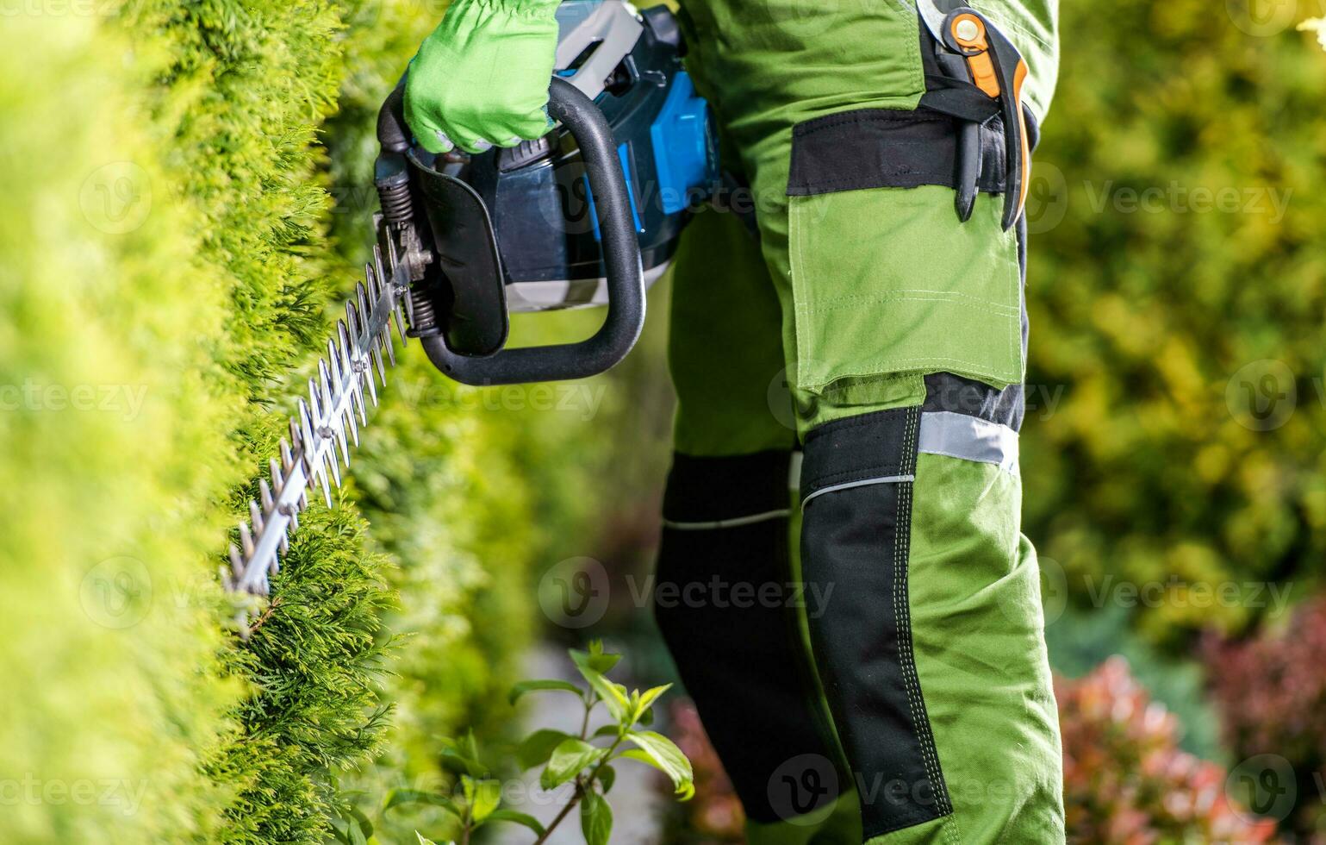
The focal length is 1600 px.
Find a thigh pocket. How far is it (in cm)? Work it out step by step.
Location: (897, 264)
Opposite edges: (799, 126), (998, 386)
Size in the image = √((998 − 799)² + (386 − 126)²) = 327 px
True size ≈ 21.6 cm
Depth = focal length × true size ÷ size in the image = 1600 × 21.6 ÷ 327 = 105.7 cm
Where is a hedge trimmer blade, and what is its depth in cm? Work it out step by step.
Location: (321, 425)
Opposite edges: (238, 620), (393, 234)
Size in the image = √((393 − 238)² + (620 − 234)²) = 416 px
True size ≈ 26.4 cm
Depth = focal length × true size ÷ size in the image = 1600 × 26.4 ÷ 416 = 101.5 cm
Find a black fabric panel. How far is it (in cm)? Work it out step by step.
Location: (873, 628)
Opposite edges: (849, 428), (893, 827)
Size in the image = √((893 − 849)² + (827 − 428)²) = 401 px
True size ≈ 26.0 cm
Depth = focal length × true size ÷ size in the image = 1600 × 26.0 ÷ 401 = 103.7 cm
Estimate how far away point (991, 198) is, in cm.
106.2
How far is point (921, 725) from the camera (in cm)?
103.0
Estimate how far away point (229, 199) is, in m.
0.967
